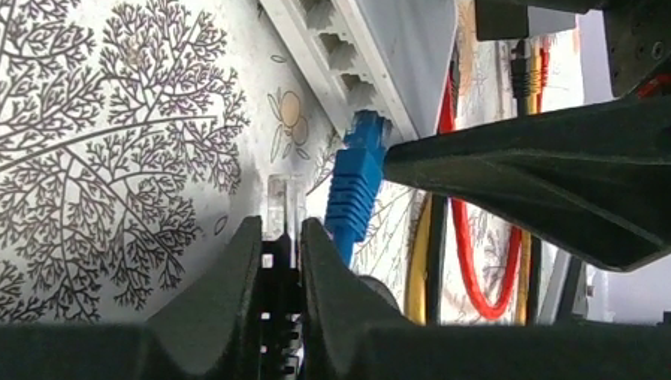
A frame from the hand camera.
### What is the depth value of the blue plug located at (353,183) in centimetres?
roughly 16.6 cm

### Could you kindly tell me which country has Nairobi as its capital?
Nairobi is the capital of Kenya.

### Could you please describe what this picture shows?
Black gripper fingers are near a blue network cable plugged into a pale device with a row of ports, on a surface with a branching plant pattern, with red, yellow and black cables to the right.

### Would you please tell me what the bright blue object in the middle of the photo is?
It is the plug end of a network cable.

### Determine the distance from the blue plug located at (353,183) to point (32,144). (in centimetres)
roughly 8.5 cm

### Please tell me the depth of point (588,75) as seen from the camera. (in centimetres)
roughly 67.1 cm

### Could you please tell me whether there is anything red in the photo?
Yes, there is a red cable on the right side.

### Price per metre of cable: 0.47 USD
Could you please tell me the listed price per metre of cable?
The listed price is 0.47 USD per metre.

